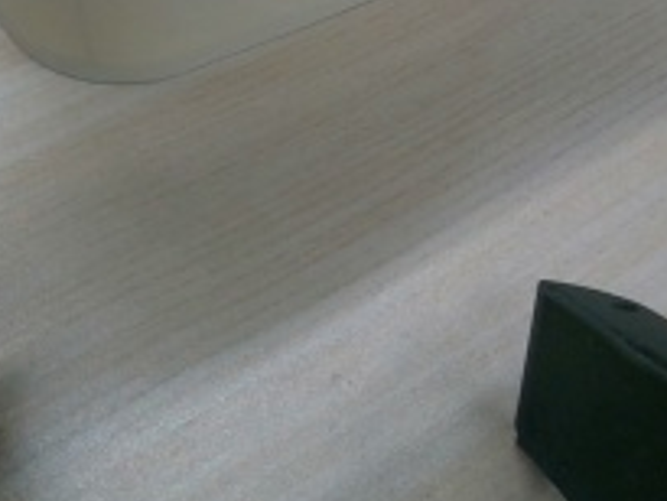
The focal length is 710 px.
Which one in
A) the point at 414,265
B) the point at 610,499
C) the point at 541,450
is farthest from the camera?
the point at 414,265

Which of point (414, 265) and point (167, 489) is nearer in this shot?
point (167, 489)

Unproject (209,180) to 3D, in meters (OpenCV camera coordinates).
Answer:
(-0.023, -0.013, 0.127)

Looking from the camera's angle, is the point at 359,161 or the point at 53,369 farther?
the point at 359,161

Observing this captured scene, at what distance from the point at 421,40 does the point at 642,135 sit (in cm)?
4.6

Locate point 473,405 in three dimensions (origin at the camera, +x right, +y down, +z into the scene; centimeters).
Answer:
(2.1, 2.4, 11.5)

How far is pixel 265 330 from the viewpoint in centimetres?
11.5

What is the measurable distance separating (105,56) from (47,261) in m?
0.041

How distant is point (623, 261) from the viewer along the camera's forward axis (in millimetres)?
134

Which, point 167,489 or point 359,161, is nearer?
point 167,489

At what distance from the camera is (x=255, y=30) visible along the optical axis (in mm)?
139

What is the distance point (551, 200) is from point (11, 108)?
4.02 inches

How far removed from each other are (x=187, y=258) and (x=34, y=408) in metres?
0.035

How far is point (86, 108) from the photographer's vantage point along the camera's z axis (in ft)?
0.427

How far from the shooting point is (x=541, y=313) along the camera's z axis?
0.093 meters

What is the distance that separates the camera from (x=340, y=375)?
11.3 cm

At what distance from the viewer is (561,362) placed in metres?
0.089

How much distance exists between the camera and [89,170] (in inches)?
4.85

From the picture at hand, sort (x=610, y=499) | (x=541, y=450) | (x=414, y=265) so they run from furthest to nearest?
(x=414, y=265)
(x=541, y=450)
(x=610, y=499)

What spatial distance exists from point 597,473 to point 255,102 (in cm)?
8.8

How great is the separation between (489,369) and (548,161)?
4.6 centimetres

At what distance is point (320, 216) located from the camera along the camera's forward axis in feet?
0.418

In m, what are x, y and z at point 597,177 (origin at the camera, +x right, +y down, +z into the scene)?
(0.048, -0.013, 0.143)
